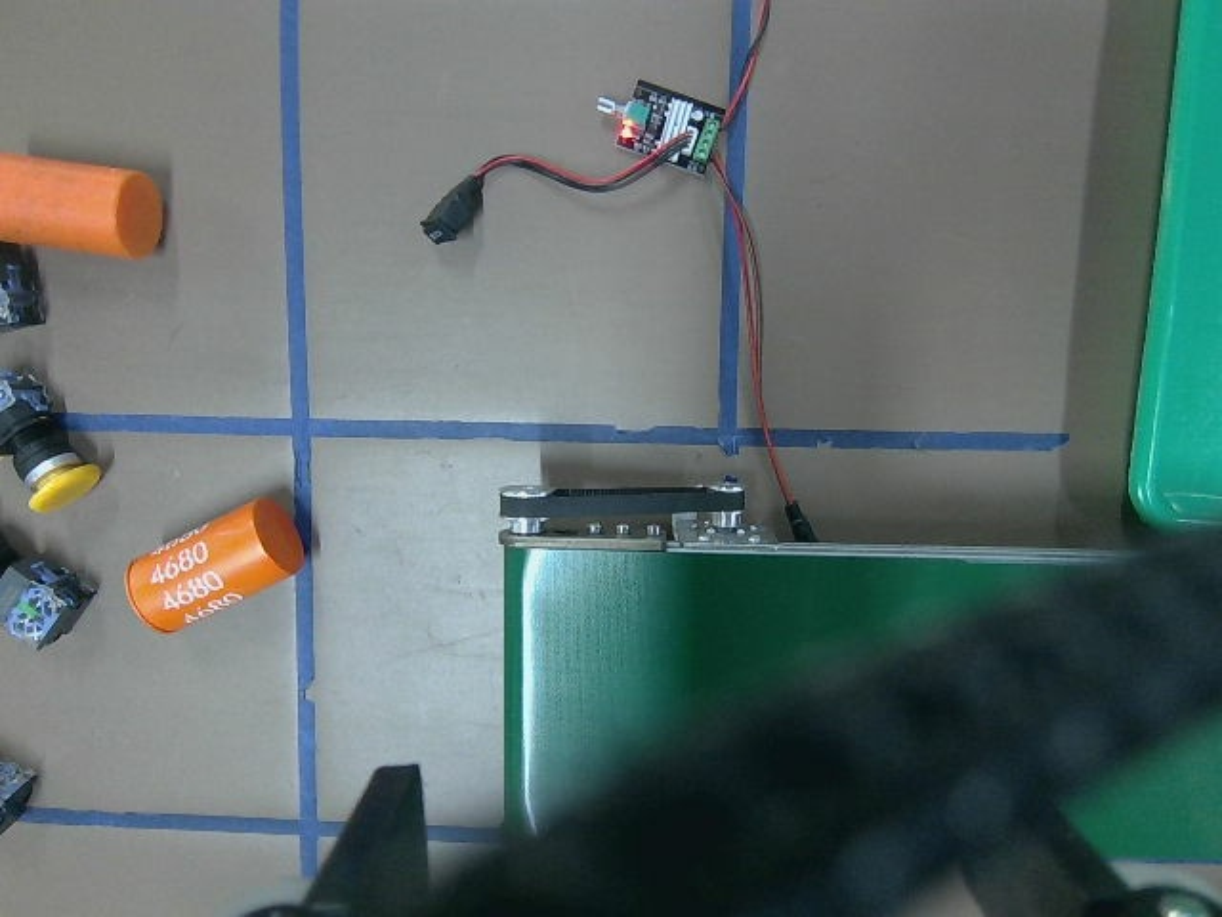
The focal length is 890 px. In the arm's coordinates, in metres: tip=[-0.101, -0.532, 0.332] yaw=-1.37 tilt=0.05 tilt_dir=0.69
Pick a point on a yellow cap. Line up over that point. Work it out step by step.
Yellow cap: at (65, 486)
Going straight down, the gripper lands at: (685, 779)
Gap right in the image ~ -0.319 m
Gap up in the image ~ 0.027 m
Image right, in the arm's axes = (cos(yaw), sin(yaw)) = (cos(-1.37), sin(-1.37)) = (0.199, -0.980)
Image up, in the arm's axes = (-sin(yaw), cos(yaw)) = (0.980, 0.199)
Move = gap right * image right + gap up * image up = -0.319 * (0.199, -0.980) + 0.027 * (0.980, 0.199) = (-0.037, 0.318) m
Target = tip + move = (-0.101, -0.532) + (-0.037, 0.318) = (-0.138, -0.214) m
Distance to move = sqrt((-0.037)**2 + 0.318**2) = 0.320 m
Already lined up (within 0.02 m)? 0.320 >= 0.02, so no
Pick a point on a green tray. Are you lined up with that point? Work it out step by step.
Green tray: at (1177, 430)
Going straight down, the gripper lands at: (685, 779)
Gap right in the image ~ 0.280 m
Gap up in the image ~ 0.046 m
Image right, in the arm's axes = (cos(yaw), sin(yaw)) = (cos(-1.37), sin(-1.37)) = (0.199, -0.980)
Image up, in the arm's axes = (-sin(yaw), cos(yaw)) = (0.980, 0.199)
Move = gap right * image right + gap up * image up = 0.280 * (0.199, -0.980) + 0.046 * (0.980, 0.199) = (0.101, -0.265) m
Target = tip + move = (-0.101, -0.532) + (0.101, -0.265) = (0.000, -0.797) m
Distance to move = sqrt(0.101**2 + (-0.265)**2) = 0.284 m
Lined up (within 0.02 m)? 0.284 >= 0.02, so no
